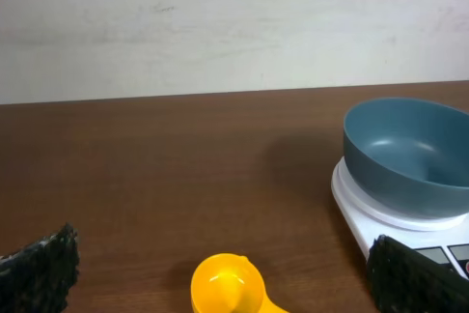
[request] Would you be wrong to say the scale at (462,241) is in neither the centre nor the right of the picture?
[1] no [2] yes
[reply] 2
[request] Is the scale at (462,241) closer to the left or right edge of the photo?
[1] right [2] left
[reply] 1
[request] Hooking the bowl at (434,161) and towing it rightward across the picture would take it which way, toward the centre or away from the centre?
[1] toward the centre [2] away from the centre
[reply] 2
